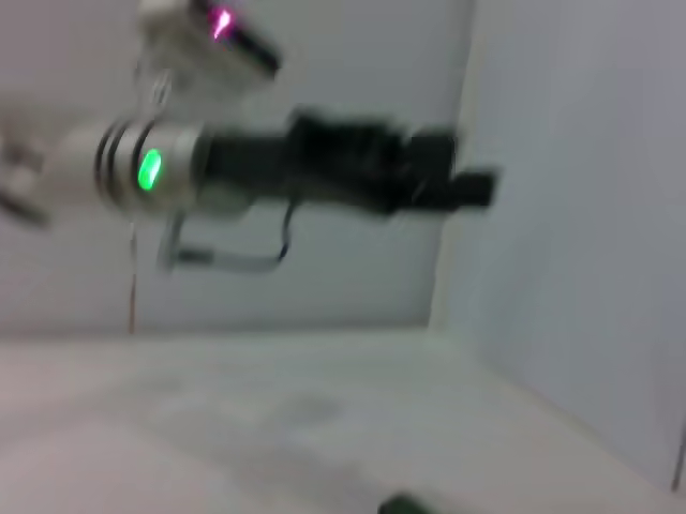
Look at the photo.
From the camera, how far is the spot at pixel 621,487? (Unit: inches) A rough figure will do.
20 inches
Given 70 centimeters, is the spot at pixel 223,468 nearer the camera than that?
yep
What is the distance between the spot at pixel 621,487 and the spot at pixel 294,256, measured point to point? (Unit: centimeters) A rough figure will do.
42 centimeters
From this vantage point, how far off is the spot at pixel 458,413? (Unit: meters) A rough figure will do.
0.59 meters
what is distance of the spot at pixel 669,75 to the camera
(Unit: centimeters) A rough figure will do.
49 centimeters
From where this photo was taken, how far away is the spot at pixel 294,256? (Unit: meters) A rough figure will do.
0.76 meters
